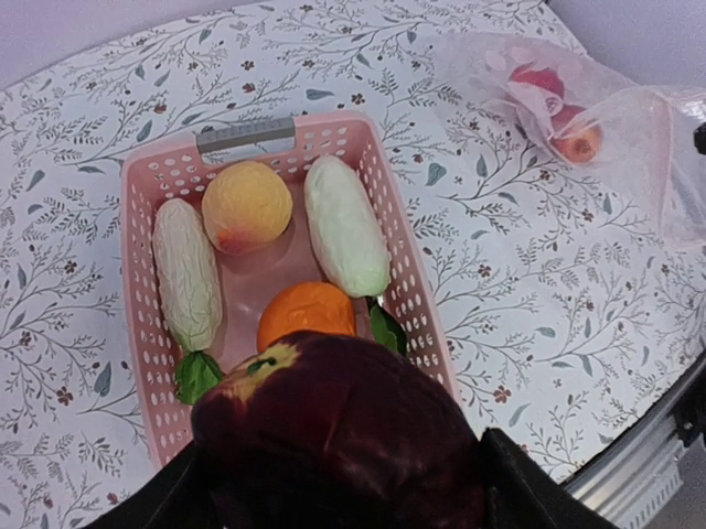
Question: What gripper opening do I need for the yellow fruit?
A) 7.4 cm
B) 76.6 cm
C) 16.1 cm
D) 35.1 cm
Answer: A

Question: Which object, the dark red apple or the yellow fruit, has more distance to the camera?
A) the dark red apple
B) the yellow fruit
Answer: B

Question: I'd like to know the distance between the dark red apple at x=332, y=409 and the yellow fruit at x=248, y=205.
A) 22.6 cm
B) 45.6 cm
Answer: A

